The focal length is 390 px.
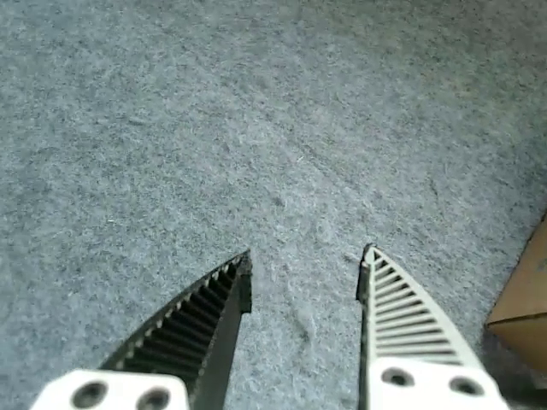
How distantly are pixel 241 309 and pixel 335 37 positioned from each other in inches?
9.29

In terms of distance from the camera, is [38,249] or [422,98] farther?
[422,98]

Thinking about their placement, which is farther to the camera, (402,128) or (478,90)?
(478,90)

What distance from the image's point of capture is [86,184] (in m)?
0.214

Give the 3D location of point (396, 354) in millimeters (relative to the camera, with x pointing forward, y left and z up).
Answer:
(84, -27, -32)

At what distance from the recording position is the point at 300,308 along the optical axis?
0.203m

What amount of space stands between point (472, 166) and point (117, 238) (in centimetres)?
22.5

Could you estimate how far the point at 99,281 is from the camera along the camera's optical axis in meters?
0.194

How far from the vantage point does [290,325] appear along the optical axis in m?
0.198

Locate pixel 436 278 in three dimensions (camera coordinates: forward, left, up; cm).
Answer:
(22.2, -9.3, -4.2)

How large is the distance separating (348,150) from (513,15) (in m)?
0.219

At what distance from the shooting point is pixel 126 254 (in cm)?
20.1

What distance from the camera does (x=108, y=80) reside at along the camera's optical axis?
0.244 metres

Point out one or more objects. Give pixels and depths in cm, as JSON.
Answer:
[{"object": "box", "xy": [526, 307], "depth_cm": 19.1}]

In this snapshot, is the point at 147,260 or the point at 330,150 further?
the point at 330,150

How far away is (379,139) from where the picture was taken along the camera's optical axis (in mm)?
256

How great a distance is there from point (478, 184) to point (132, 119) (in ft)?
0.734

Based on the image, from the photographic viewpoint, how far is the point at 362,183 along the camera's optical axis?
240 mm
